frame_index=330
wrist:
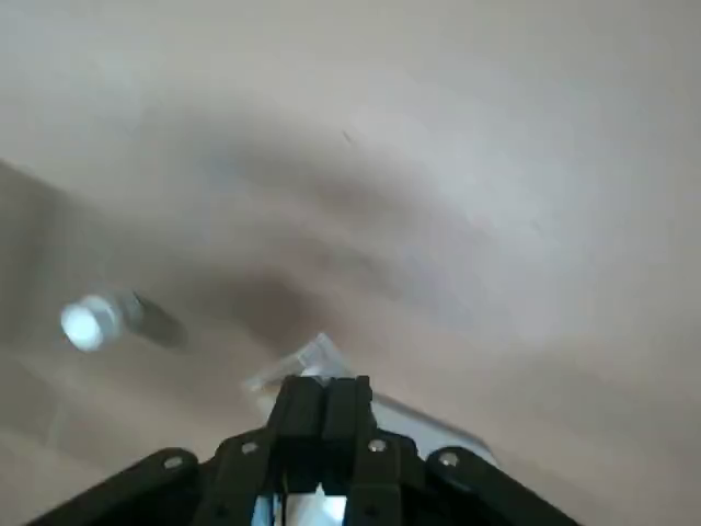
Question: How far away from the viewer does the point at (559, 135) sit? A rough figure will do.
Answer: Around 31 cm.

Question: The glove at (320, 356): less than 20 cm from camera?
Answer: no

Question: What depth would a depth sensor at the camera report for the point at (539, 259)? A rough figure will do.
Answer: The camera is 33 cm from the point at (539, 259).

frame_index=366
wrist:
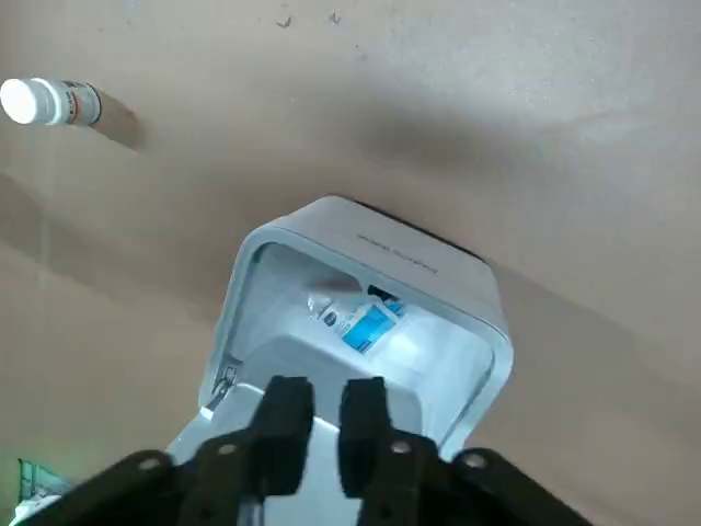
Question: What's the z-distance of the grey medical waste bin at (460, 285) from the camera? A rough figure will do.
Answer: The grey medical waste bin at (460, 285) sits about 23 cm away.

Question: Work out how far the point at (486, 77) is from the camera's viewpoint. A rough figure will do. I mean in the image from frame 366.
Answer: Depth: 27 cm.

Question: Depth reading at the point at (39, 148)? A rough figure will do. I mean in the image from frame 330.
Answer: 35 cm.

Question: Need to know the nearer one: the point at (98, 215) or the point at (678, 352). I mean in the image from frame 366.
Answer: That's the point at (678, 352).

